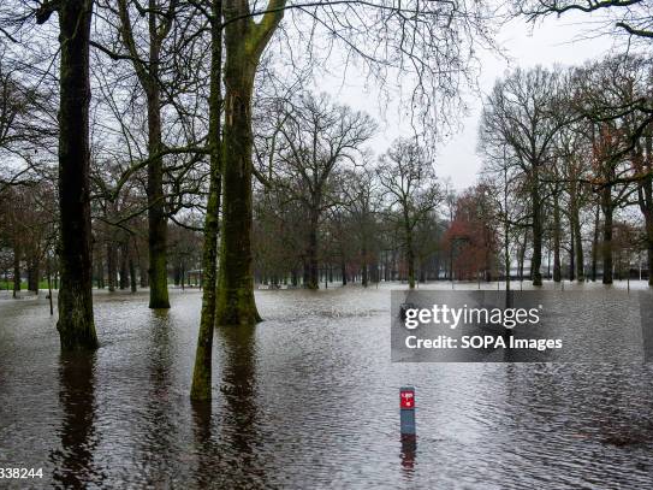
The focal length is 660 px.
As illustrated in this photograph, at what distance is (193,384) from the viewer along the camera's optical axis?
9.15m

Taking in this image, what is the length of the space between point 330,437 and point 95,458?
7.98ft

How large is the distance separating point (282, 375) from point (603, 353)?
661cm

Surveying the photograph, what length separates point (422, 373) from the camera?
447 inches

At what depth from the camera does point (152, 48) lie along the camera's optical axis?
1953 centimetres

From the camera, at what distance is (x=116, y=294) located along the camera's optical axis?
50.0m

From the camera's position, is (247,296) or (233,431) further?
(247,296)

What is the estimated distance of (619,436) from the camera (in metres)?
7.14

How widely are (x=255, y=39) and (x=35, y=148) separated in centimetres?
959

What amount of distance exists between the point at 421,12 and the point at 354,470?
20.3 ft

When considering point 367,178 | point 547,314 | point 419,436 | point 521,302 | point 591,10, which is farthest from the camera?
point 367,178

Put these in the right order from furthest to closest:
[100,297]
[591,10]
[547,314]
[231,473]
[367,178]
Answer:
[367,178]
[100,297]
[547,314]
[591,10]
[231,473]

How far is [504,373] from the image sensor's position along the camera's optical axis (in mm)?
11352

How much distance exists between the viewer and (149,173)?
85.8 ft

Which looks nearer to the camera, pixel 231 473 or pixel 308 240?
pixel 231 473

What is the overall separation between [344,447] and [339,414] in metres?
1.47

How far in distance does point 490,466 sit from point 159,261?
22014 millimetres

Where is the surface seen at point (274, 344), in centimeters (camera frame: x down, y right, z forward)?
(232, -121, 1541)

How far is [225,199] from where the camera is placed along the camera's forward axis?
19211mm

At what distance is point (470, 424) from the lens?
7786 millimetres

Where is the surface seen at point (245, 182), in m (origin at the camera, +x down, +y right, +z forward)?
(-1.85, -2.39, 19.59)

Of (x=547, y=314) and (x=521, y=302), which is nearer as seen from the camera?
(x=547, y=314)

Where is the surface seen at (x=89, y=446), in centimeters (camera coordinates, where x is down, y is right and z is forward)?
(212, -250, 699)
